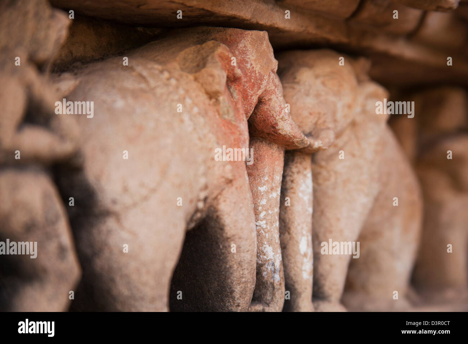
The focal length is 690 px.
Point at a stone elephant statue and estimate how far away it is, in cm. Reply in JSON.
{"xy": [179, 174], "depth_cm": 60.9}
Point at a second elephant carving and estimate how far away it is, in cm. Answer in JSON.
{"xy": [345, 190], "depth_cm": 84.2}
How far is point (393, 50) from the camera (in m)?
0.888
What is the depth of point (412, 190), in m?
0.993
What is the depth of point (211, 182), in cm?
64.3
